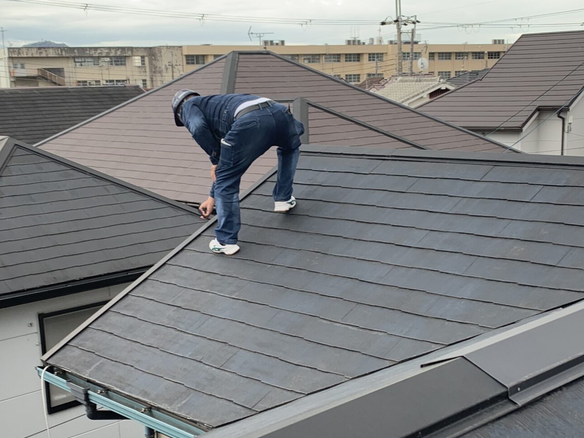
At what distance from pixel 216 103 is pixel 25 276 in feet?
11.9

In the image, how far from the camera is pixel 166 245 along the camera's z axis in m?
10.6

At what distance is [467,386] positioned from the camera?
6.87ft

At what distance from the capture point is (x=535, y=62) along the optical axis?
26.4 m

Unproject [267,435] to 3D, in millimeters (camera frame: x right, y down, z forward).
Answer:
(-57, 492, 1748)

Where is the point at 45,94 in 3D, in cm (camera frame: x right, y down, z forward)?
(-783, -392, 2556)

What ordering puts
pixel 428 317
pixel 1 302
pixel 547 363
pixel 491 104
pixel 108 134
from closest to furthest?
pixel 547 363 → pixel 428 317 → pixel 1 302 → pixel 108 134 → pixel 491 104

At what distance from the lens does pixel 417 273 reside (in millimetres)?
5270

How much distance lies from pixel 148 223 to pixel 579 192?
22.0ft

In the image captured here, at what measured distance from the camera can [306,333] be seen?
5.04 m

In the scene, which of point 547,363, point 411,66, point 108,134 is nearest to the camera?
point 547,363

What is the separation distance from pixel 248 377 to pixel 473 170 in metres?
2.63

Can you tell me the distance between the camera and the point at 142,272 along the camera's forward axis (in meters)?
9.90

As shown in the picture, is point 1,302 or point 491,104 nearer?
point 1,302

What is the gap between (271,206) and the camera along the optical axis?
6.88 metres

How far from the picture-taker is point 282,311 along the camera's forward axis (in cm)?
538

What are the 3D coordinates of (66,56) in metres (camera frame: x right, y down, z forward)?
(-21.38, -15.31, 76.85)

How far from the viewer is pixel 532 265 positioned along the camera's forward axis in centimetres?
493

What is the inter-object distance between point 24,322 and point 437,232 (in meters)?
5.53

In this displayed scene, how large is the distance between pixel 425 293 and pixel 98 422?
6012 mm

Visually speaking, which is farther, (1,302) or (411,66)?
(411,66)

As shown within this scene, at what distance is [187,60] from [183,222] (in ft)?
231

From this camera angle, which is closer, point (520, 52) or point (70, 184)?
point (70, 184)
